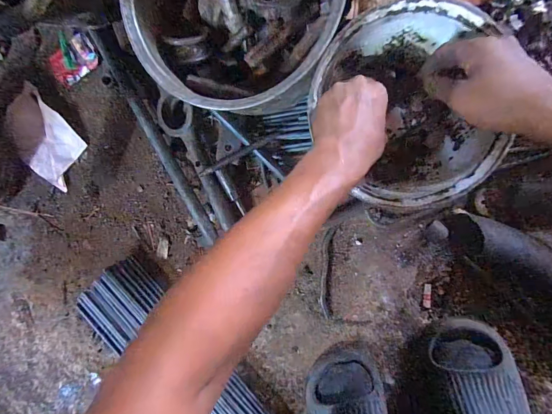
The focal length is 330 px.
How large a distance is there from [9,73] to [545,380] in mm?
953

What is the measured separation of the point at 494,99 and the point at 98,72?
56.1cm

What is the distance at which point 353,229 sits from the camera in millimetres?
483

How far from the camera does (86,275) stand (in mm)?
569

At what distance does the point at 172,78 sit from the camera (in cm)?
35.0

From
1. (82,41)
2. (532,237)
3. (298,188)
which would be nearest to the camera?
(298,188)

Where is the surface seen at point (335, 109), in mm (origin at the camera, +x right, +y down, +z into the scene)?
(60, -98, 329)

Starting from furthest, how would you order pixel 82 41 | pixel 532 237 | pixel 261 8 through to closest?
pixel 82 41
pixel 532 237
pixel 261 8

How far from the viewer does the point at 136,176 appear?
0.55 m

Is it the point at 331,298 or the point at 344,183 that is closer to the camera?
the point at 344,183

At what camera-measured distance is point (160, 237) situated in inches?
21.28

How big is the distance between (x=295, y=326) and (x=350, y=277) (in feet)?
0.38

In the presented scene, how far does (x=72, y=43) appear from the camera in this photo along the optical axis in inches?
20.98

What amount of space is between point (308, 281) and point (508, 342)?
288 millimetres

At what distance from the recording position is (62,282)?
57.6 centimetres

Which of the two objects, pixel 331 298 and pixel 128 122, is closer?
pixel 331 298

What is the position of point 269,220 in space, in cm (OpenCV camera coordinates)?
(-0.5, 1.0, 24.5)

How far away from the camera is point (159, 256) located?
54.0 centimetres

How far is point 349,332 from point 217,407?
0.22 m

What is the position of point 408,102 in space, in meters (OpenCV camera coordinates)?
(0.176, -0.138, 0.432)

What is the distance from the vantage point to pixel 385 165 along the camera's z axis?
44.8 cm

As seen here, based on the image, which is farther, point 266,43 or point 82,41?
point 82,41

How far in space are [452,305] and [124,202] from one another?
0.53 meters
